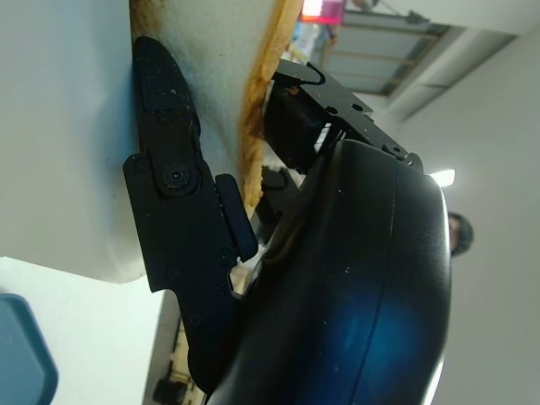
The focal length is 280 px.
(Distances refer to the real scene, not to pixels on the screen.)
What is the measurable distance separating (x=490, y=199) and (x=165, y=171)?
3511mm

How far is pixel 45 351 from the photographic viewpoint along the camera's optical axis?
25.0 centimetres

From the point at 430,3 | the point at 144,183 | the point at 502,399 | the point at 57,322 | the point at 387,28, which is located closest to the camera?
the point at 144,183

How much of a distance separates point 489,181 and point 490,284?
1001 mm

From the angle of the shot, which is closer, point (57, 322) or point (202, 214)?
point (202, 214)

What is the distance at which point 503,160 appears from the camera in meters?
2.80

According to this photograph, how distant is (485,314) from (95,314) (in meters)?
3.26

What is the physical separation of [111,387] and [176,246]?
508mm

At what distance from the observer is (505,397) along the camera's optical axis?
2305 millimetres

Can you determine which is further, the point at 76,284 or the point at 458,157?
the point at 458,157

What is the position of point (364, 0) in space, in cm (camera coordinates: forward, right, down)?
(273.9, 90.9, -195.0)

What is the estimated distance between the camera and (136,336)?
477mm

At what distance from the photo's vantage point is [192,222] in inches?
2.82

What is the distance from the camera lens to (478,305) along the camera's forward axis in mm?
2689

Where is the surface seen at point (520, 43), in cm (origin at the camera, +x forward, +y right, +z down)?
(289.1, 252.9, -161.2)

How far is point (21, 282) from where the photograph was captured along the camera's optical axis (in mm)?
225

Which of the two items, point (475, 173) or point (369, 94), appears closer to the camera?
point (475, 173)

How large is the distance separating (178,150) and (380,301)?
6.0cm

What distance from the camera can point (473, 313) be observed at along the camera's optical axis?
270.4 cm

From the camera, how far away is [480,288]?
2.72 m

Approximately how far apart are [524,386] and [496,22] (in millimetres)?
3213

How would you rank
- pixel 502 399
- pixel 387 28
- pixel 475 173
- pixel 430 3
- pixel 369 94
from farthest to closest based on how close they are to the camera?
1. pixel 369 94
2. pixel 387 28
3. pixel 475 173
4. pixel 430 3
5. pixel 502 399

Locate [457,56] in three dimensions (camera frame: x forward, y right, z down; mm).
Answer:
(3460, 2239, -1745)
